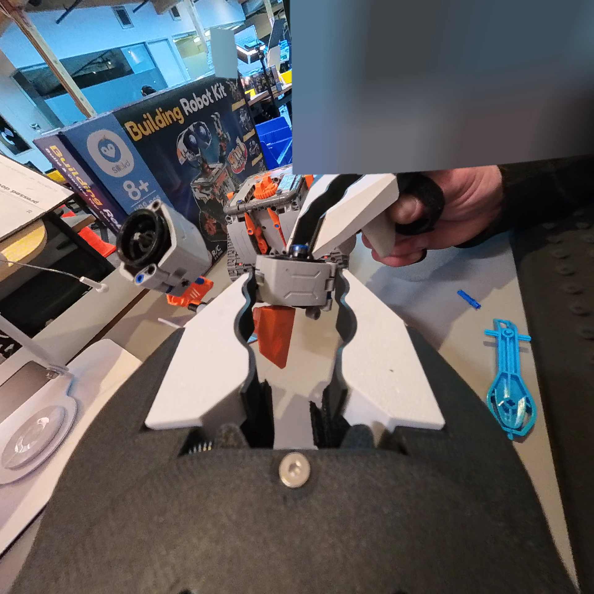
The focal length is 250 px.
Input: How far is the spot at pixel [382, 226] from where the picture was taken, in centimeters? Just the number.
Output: 16.9
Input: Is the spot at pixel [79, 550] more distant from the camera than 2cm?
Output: Yes.
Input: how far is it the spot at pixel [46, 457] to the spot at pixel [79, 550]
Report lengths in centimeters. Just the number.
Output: 32.1
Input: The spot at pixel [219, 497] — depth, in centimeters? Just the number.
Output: 4.5
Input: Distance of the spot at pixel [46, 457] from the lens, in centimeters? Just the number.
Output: 24.7
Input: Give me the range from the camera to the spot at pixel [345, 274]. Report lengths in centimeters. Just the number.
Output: 12.4
